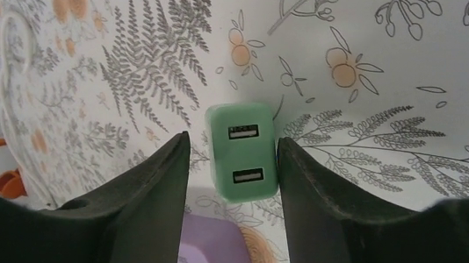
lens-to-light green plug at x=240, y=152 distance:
14.9 cm
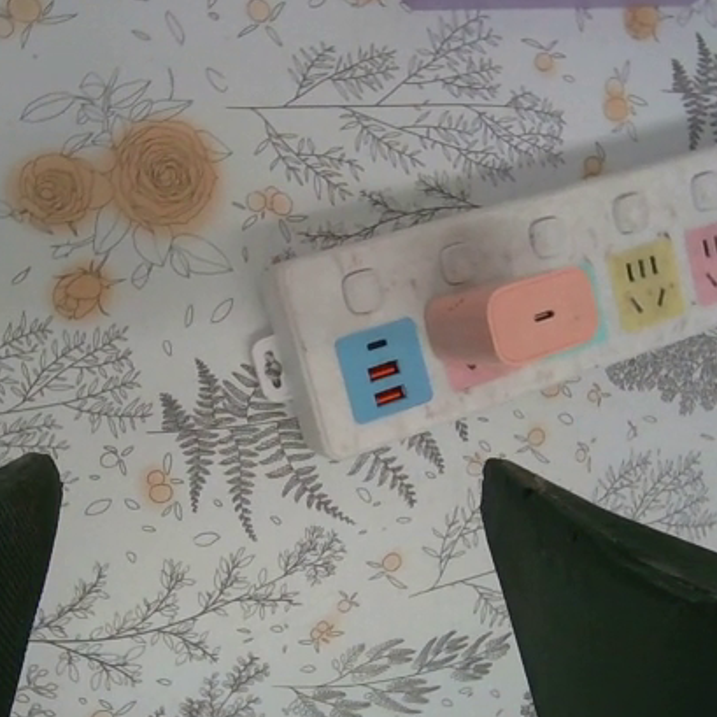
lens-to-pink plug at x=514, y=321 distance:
22.8 cm
